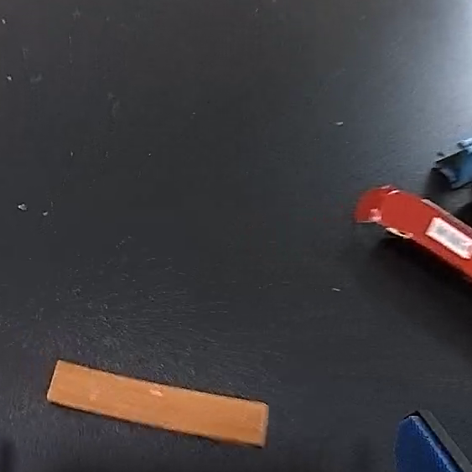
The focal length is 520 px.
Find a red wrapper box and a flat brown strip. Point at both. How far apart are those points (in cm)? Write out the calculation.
Red wrapper box: at (471, 255), depth: about 15.6 cm
Flat brown strip: at (157, 406), depth: about 13.8 cm
Difference in the image plane: about 11.2 cm
Depth difference = 15.6 - 13.8 = 1.8 cm
Distance = sqrt(difference in the image plane^2 + depth difference^2) = sqrt(11.2^2 + 1.8^2) = 11.3 cm
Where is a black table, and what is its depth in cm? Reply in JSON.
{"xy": [98, 115], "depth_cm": 19.4}
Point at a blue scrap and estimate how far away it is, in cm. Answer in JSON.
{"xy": [471, 153], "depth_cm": 17.4}
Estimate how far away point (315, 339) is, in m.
0.154
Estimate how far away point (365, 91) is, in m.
0.211
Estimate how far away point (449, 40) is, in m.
0.243
